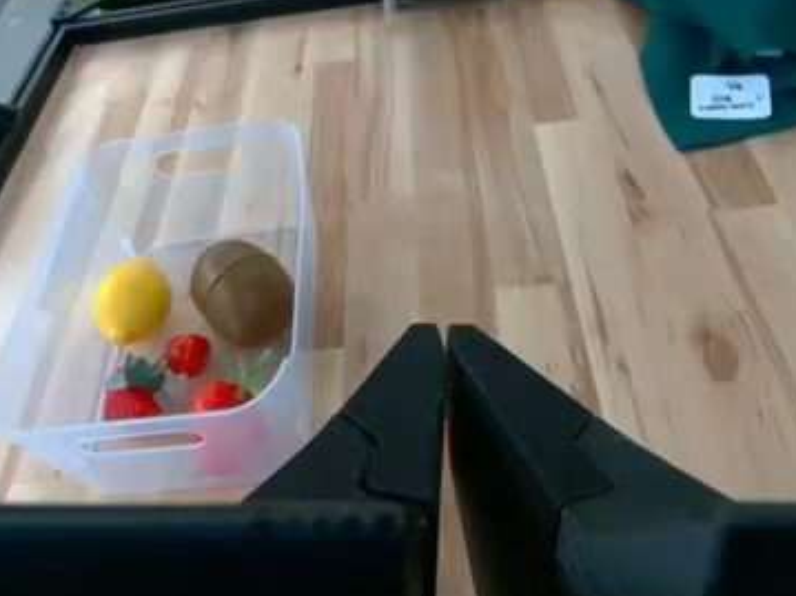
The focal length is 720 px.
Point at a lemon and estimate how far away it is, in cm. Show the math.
Location: (134, 293)
Endpoints: (131, 260), (131, 342)
Span in the image = 342 − 260 = 82 px
True span ≈ 4.9 cm
Depth = focal length × true span / span in the image = 720 × 4.9 / 82 = 43.0 cm
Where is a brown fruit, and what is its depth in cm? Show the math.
Location: (242, 289)
Endpoints: (210, 325), (275, 259)
Span in the image = √((275 − 210)² + (325 − 259)²) = 93 px
True span ≈ 5.2 cm
Depth = focal length × true span / span in the image = 720 × 5.2 / 93 = 40.3 cm
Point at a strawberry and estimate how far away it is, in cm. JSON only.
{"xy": [189, 348], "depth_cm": 41.2}
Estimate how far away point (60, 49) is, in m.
0.679
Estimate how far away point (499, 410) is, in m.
0.077
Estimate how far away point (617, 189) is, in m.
0.464
